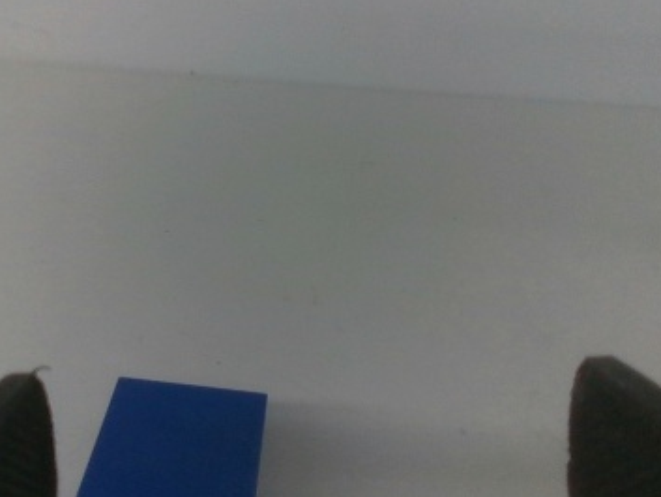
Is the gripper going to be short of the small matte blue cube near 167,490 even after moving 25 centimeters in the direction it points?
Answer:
no
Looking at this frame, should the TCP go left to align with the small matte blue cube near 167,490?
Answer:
yes
